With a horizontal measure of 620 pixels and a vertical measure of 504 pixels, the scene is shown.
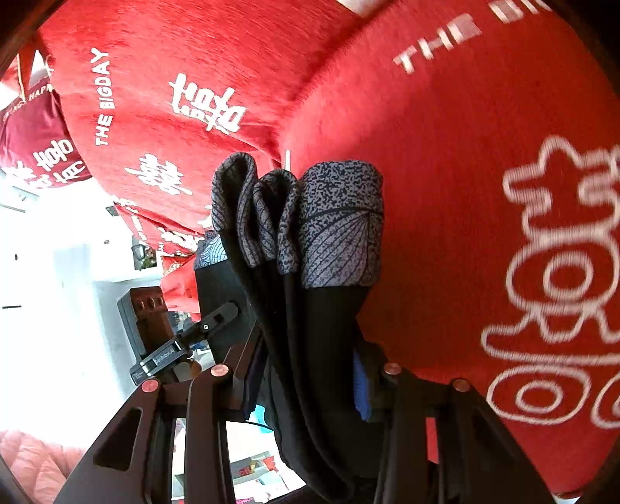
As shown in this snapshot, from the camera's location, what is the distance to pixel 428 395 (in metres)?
0.067

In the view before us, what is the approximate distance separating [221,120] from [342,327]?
1.203 ft

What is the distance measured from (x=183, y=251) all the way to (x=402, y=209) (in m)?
1.700

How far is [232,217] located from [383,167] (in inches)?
5.65

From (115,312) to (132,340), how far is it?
166.74 inches

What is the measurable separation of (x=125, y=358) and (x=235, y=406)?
4.577 meters

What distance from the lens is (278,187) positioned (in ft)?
0.340

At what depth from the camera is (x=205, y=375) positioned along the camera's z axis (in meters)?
0.075

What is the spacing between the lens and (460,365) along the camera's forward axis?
126 mm

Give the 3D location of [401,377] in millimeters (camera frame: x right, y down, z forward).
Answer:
(34, 40, 72)

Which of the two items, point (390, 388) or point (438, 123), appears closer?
point (390, 388)

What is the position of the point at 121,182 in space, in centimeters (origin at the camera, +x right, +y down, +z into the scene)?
(-58.1, -26.0, 55.6)

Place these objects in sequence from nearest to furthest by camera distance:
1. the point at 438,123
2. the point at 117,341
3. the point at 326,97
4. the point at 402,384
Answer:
the point at 402,384, the point at 438,123, the point at 326,97, the point at 117,341

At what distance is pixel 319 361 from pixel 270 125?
1.286ft

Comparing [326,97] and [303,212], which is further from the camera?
[326,97]

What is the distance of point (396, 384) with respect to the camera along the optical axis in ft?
0.226

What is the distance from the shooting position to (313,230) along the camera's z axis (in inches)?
3.56

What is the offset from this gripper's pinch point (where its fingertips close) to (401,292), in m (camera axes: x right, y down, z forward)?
(0.073, -0.015, 0.045)

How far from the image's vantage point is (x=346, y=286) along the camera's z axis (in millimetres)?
86

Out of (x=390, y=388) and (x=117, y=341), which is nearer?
(x=390, y=388)

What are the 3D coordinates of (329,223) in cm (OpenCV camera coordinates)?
(0.9, -1.5, 8.9)

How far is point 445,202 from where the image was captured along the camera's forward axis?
13.5cm

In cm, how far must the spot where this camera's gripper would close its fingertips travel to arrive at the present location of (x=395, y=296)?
8.7

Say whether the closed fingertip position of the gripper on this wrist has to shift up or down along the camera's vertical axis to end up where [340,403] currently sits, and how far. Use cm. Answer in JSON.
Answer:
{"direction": "down", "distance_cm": 2.3}

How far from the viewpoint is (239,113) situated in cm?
29.4

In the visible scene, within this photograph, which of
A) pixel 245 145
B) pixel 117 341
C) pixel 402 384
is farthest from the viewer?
pixel 117 341

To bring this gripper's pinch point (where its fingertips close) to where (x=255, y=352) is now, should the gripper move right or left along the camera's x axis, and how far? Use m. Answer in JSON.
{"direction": "left", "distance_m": 0.021}
